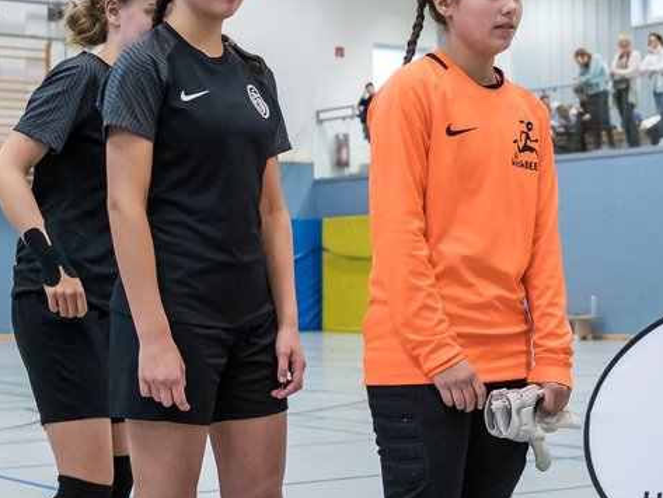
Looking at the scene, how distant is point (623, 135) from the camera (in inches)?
757

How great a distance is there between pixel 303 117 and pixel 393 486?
22.1 metres

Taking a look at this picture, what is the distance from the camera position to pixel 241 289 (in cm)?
291

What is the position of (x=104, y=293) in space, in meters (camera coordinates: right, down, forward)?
(-0.49, 0.10, 3.25)

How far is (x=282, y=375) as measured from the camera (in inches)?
116

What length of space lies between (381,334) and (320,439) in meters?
5.79

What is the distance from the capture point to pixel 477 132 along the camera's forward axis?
9.02 ft

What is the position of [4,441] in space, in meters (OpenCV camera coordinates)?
(-1.83, 1.08, 8.53)

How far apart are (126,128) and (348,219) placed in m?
20.6

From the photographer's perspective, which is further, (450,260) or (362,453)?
(362,453)

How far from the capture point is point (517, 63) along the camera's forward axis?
1000 inches

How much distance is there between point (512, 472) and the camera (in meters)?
2.80

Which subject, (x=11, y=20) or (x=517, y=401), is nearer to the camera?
(x=517, y=401)

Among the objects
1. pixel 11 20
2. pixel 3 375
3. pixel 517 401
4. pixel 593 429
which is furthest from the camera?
pixel 11 20

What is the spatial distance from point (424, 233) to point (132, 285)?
55 centimetres

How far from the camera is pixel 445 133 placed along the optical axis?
8.93 ft

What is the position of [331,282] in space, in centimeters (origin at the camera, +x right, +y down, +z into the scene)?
(1, 54, 2390)

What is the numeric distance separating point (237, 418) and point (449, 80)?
2.56 feet

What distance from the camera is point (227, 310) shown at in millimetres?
2889

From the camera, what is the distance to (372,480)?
267 inches

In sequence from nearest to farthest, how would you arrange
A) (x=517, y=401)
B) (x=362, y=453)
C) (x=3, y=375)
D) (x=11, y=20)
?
(x=517, y=401), (x=362, y=453), (x=3, y=375), (x=11, y=20)

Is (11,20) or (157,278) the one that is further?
(11,20)

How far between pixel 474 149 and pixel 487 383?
0.43 m
